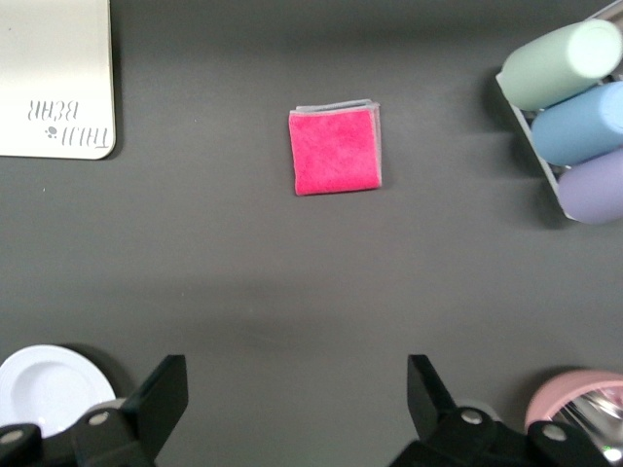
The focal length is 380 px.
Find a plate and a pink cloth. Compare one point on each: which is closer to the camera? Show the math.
Plate: pixel (44, 384), depth: about 63.9 cm
Pink cloth: pixel (336, 150), depth: about 52.0 cm
Comparison: 52.0 < 63.9
Closer: pink cloth
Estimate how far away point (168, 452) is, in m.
0.647
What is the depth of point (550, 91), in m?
0.391
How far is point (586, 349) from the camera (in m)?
0.544
